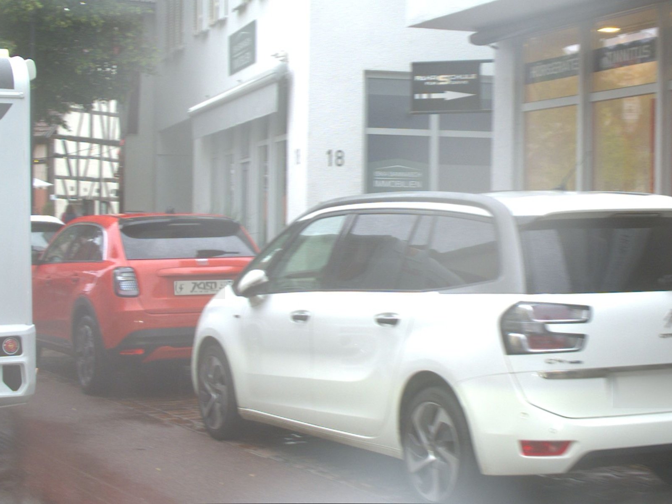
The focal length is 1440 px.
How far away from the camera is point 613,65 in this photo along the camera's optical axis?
12531 mm

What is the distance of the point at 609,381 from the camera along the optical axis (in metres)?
6.83

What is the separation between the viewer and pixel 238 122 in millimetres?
21105

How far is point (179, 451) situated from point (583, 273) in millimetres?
3556

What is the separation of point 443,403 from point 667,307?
3.93ft

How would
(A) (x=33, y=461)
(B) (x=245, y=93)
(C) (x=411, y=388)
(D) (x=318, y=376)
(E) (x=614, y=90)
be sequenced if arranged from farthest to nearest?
(B) (x=245, y=93)
(E) (x=614, y=90)
(A) (x=33, y=461)
(D) (x=318, y=376)
(C) (x=411, y=388)

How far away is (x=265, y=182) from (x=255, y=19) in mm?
2445

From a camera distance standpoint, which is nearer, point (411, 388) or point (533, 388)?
point (533, 388)

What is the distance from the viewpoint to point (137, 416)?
10809 mm

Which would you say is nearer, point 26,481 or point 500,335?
point 500,335

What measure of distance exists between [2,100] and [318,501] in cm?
338

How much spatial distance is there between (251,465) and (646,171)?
20.3 ft

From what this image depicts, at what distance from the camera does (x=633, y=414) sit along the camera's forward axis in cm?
682

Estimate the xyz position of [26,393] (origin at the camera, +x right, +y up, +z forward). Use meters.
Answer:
(-1.98, -0.90, 9.17)

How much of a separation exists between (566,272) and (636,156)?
22.7 ft

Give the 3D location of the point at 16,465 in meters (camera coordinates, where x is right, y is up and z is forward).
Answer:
(-2.01, -1.34, 9.04)

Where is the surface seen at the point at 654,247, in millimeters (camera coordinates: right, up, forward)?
(1519, 21, 6905)

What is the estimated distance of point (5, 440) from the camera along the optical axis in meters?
9.27

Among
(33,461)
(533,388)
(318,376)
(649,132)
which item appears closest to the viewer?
(533,388)

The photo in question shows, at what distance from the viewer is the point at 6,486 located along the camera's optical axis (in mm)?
8629

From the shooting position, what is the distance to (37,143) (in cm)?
922

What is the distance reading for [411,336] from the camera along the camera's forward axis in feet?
24.7

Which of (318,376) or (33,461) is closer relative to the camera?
(318,376)
